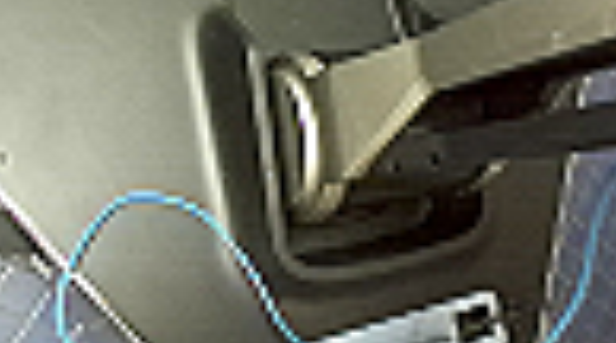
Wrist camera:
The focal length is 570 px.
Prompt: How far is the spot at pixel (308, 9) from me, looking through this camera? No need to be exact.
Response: approximately 20in

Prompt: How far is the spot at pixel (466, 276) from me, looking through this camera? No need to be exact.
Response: approximately 20in

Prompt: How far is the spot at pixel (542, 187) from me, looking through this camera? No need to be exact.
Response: approximately 22in

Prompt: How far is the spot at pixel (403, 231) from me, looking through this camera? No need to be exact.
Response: approximately 21in

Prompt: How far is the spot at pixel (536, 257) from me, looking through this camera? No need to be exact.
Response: approximately 21in

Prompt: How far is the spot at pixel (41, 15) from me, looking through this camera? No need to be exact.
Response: approximately 16in

